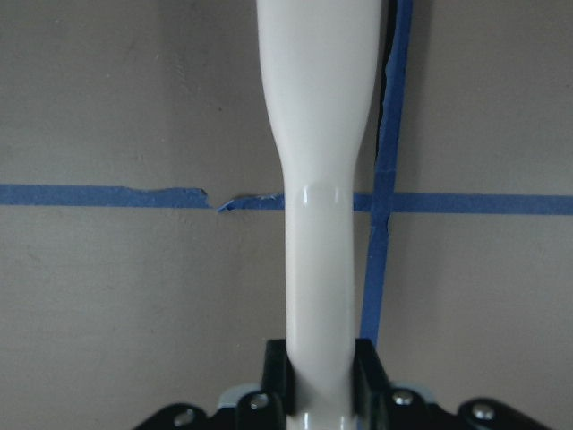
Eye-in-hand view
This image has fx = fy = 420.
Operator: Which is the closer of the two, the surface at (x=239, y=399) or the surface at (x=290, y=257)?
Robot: the surface at (x=239, y=399)
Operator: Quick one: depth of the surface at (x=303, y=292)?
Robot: 0.136 m
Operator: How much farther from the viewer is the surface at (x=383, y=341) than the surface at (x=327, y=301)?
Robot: 0.088 m
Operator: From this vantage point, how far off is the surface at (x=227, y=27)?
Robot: 0.174 m
